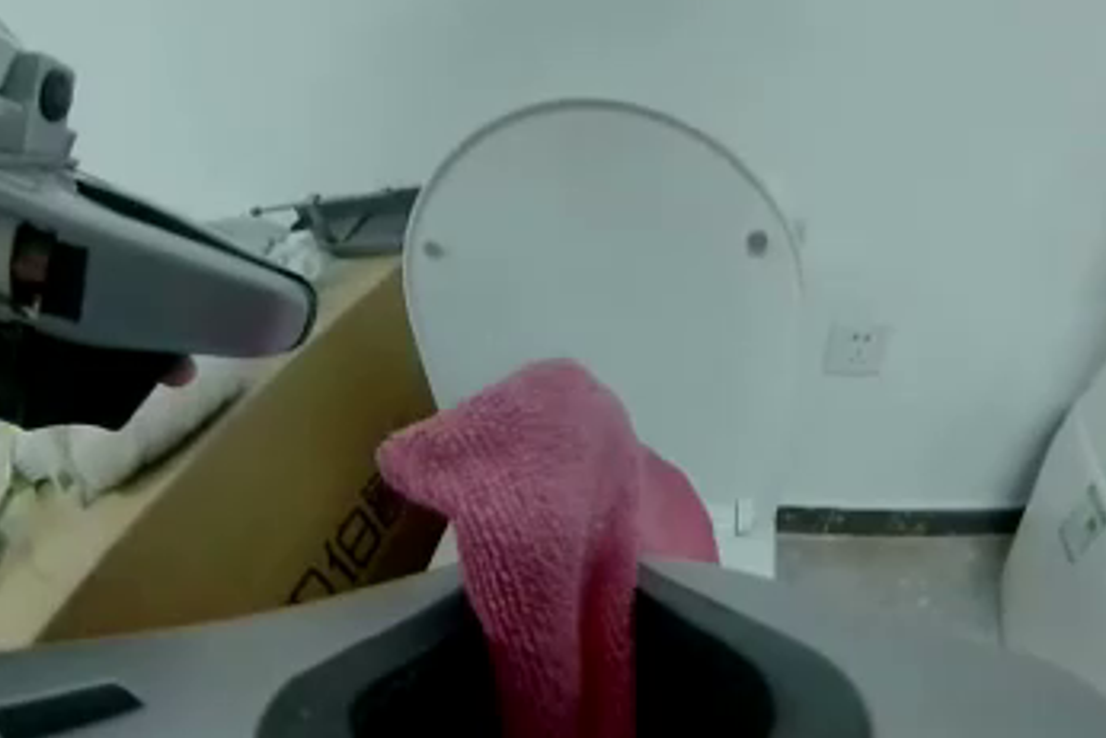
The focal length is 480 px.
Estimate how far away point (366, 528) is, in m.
0.537
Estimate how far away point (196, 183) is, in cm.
75.4
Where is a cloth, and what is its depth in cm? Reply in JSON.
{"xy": [551, 599], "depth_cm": 7.2}
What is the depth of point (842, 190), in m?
0.530
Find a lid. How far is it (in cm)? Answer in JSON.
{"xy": [592, 285], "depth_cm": 40.3}
